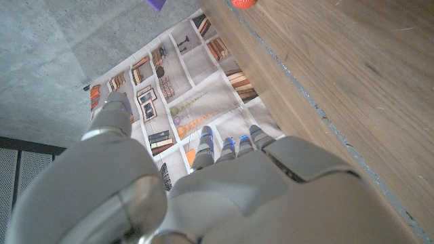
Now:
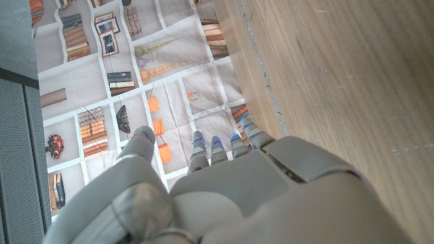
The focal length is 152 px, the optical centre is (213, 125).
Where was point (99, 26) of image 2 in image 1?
[140, 98]
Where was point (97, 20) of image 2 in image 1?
[139, 94]
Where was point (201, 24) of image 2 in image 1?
[226, 76]
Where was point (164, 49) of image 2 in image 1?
[196, 104]
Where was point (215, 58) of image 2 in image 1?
[244, 101]
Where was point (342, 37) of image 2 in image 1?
out of view
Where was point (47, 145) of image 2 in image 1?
hidden
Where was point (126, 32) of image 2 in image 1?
[162, 98]
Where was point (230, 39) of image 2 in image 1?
[258, 81]
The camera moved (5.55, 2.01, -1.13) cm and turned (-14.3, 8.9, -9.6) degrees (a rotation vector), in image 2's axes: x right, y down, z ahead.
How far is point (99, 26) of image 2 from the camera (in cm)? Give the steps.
In image 1: (140, 98)
Lens distortion: small, but non-square pixels can throw off triangulation
Estimated depth ≈ 68.1 cm
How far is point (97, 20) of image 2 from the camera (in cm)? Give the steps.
In image 1: (139, 94)
Lens distortion: small, but non-square pixels can throw off triangulation
Estimated depth ≈ 68.6 cm
